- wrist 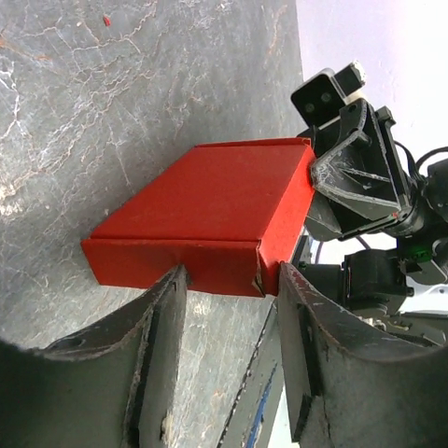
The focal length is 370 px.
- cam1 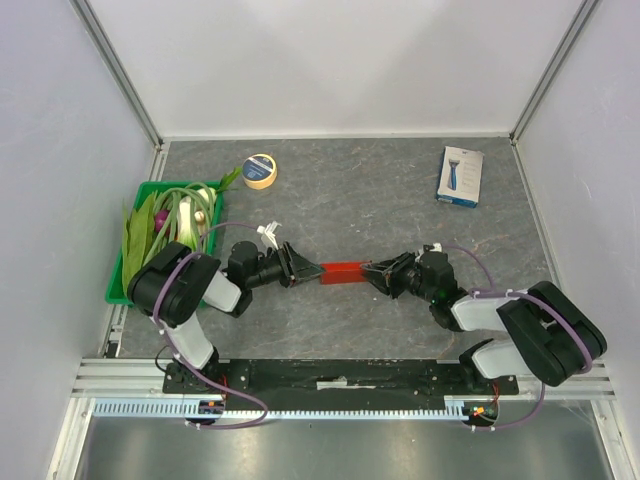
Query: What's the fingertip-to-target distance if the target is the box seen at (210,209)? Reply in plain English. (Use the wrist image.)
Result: Looks like 3.2 centimeters.
